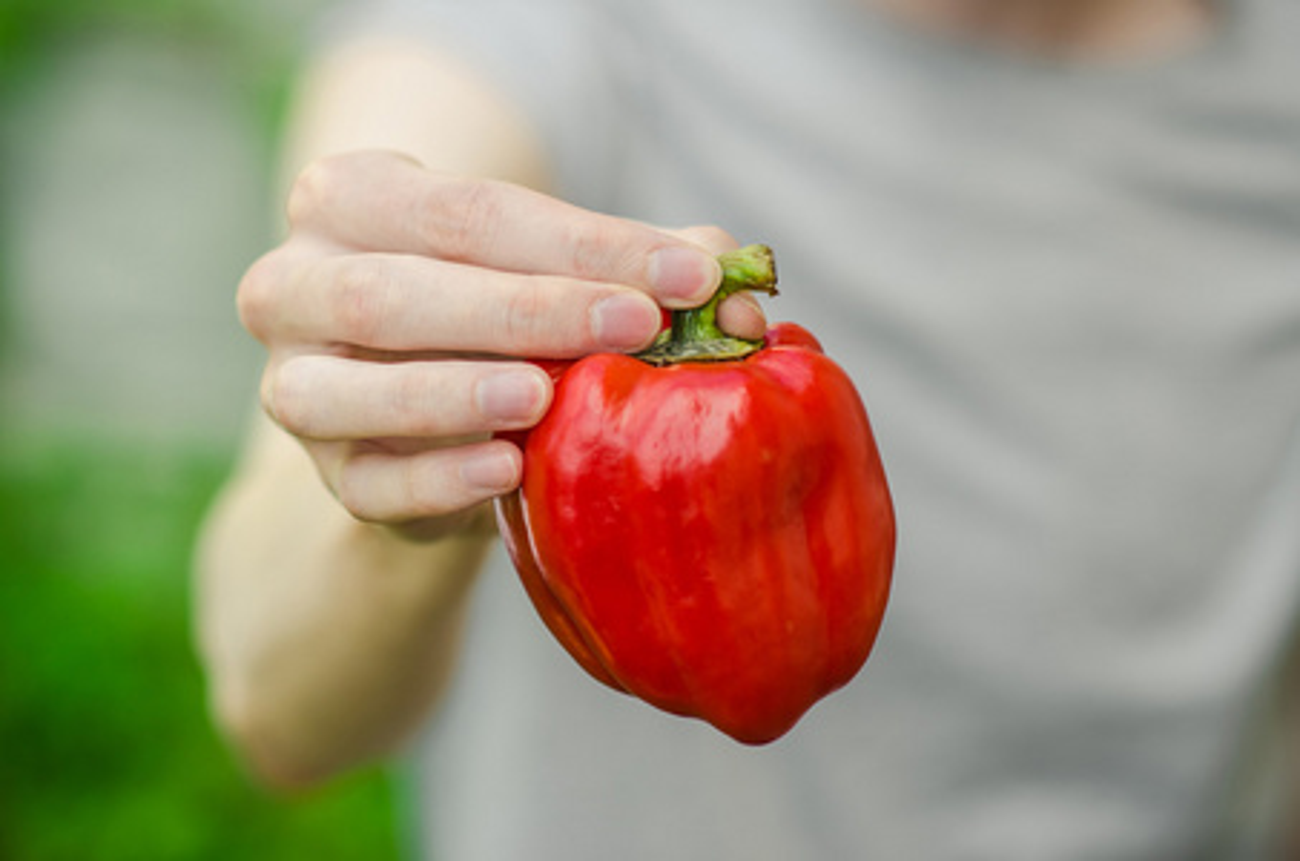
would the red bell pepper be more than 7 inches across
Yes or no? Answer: no
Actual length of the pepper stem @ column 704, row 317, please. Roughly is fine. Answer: around 1 inch
